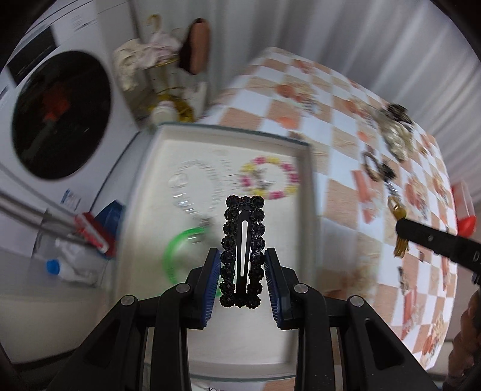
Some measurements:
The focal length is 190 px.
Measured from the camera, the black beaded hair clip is thirteen centimetres away.
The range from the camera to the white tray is seventeen centimetres.
